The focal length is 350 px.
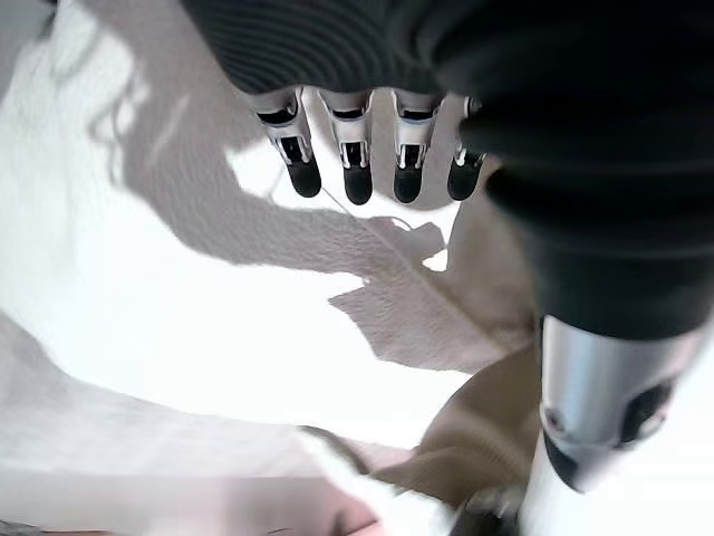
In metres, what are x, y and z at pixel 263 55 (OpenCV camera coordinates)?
(-0.027, -0.062, 0.093)

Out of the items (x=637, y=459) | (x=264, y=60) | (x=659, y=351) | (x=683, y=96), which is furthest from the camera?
(x=637, y=459)

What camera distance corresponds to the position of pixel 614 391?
0.081 meters

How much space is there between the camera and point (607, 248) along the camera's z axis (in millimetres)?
63

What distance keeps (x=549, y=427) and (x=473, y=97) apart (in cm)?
9.9

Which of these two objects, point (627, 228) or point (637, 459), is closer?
point (627, 228)

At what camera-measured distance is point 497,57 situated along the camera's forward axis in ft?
0.180

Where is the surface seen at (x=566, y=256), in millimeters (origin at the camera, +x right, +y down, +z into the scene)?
(40, -6, 69)

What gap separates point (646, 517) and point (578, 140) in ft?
0.643

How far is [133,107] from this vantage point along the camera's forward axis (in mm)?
255

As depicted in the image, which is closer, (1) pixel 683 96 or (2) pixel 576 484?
(1) pixel 683 96

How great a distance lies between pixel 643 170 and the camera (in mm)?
53

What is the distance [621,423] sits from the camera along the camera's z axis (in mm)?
88

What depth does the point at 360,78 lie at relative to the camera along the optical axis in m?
0.091

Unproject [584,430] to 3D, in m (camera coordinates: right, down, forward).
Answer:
(0.062, 0.040, 0.098)

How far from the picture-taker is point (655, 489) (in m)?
0.159

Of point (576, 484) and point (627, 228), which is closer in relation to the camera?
point (627, 228)

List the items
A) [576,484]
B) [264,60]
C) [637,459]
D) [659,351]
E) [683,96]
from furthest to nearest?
[637,459]
[576,484]
[264,60]
[659,351]
[683,96]

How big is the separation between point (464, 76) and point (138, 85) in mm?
283

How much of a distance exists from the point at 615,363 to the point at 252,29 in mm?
114

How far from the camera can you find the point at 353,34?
77mm
